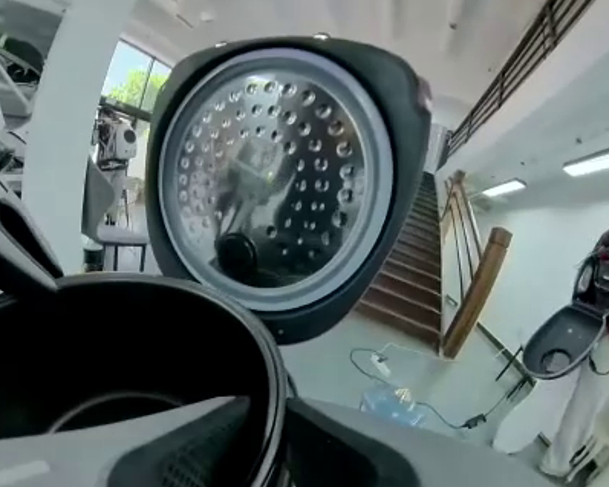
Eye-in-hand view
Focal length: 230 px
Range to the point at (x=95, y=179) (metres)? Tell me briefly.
Along the camera's viewing axis, the point at (x=95, y=179) is 0.814m out.
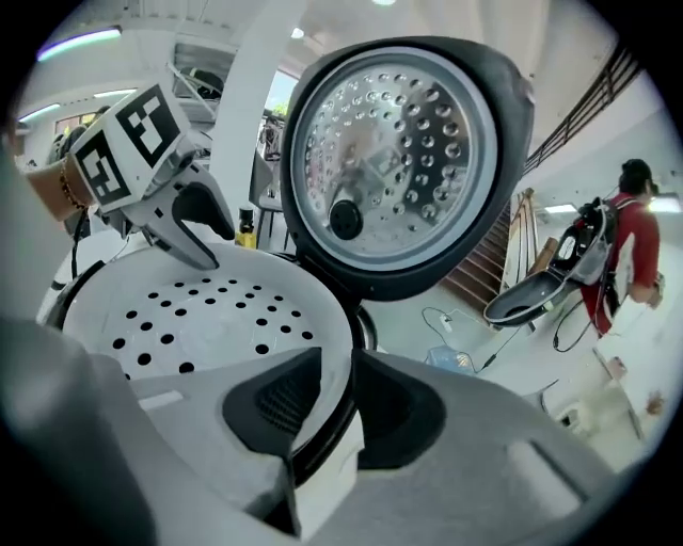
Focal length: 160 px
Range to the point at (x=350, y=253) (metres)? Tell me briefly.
Along the camera's viewing axis, the point at (x=350, y=253) is 0.187m out.
